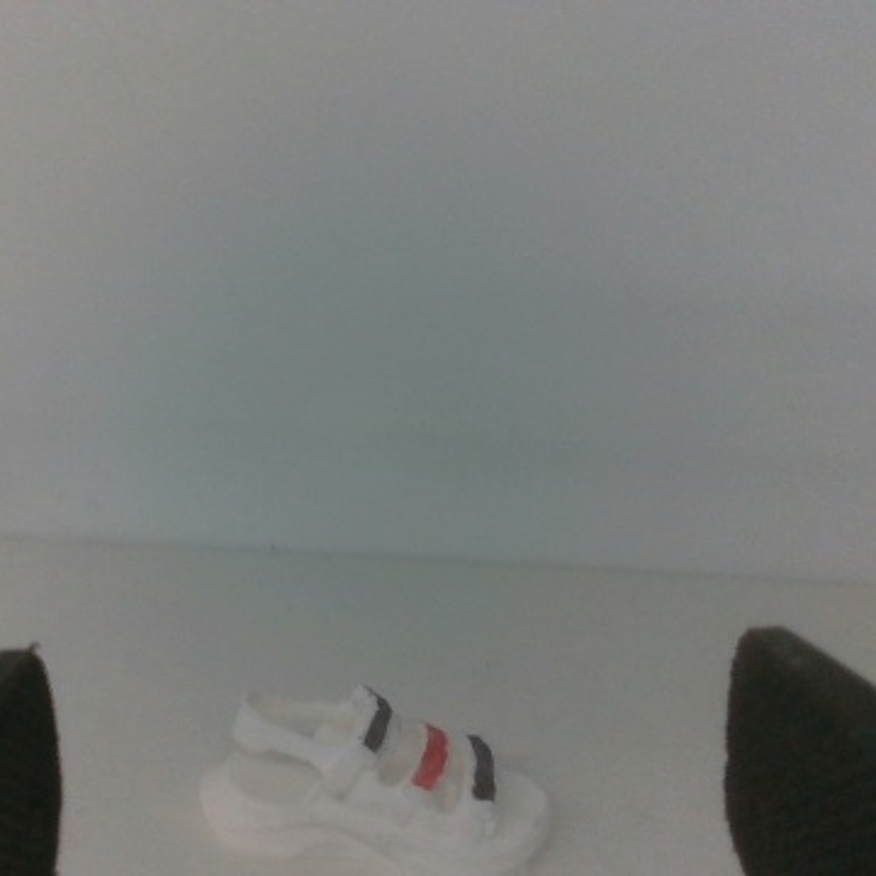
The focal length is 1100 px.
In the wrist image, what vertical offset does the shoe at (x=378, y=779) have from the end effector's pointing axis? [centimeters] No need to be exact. down by 20
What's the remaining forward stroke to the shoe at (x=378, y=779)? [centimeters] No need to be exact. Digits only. 23
